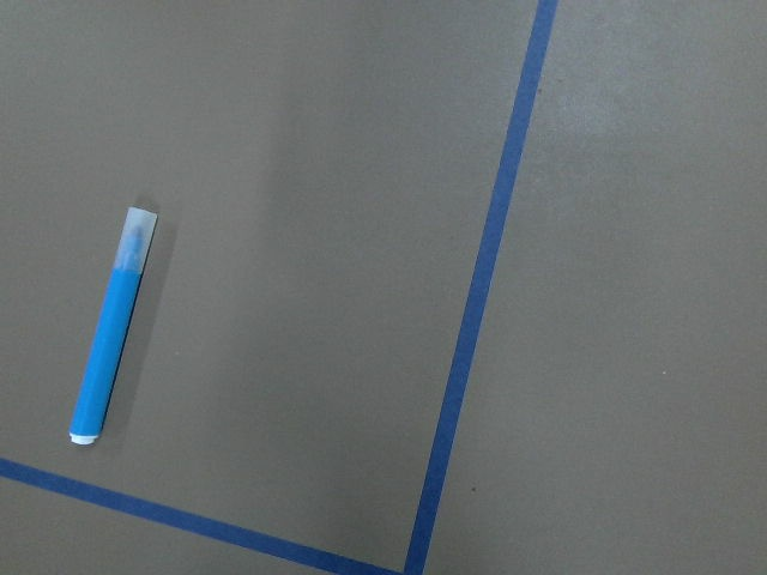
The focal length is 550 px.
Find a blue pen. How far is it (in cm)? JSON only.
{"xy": [91, 406], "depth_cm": 30.2}
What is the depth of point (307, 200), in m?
0.31
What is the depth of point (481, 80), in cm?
30.1
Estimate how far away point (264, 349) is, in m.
0.30
